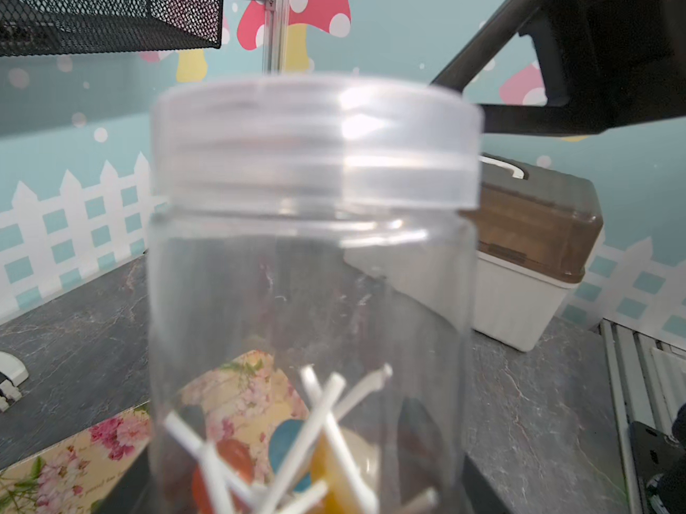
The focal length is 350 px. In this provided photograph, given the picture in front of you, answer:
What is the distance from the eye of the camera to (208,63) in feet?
2.024

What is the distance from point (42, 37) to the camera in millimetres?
258

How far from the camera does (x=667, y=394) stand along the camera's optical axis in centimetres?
55.9

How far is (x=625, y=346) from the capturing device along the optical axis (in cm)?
63.3

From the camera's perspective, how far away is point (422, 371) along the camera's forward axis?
93 mm

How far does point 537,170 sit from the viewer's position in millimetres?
581

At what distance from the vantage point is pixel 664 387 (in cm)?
57.0

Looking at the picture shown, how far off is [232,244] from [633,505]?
0.536 metres

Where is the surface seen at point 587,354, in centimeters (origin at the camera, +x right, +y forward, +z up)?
(36.4, 60.6, -13.4)

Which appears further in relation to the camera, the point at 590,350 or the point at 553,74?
the point at 590,350

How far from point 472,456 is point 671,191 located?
0.469 m

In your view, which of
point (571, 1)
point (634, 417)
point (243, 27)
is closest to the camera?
point (571, 1)

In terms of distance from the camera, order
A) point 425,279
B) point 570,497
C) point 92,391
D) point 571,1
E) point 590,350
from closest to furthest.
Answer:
point 425,279 → point 571,1 → point 92,391 → point 570,497 → point 590,350

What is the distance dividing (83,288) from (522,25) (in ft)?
1.984

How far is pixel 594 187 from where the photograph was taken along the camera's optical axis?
1.819ft

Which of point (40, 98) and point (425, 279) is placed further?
point (40, 98)

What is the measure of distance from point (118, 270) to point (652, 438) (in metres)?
0.750

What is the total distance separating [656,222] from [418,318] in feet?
2.233

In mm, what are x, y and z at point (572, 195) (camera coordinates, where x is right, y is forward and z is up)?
(298, 508, 79)

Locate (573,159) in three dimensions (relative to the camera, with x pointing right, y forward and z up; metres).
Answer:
(0.361, 0.607, 0.149)

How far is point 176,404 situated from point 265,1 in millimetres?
829

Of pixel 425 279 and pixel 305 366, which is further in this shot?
pixel 425 279

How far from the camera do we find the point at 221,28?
415 millimetres
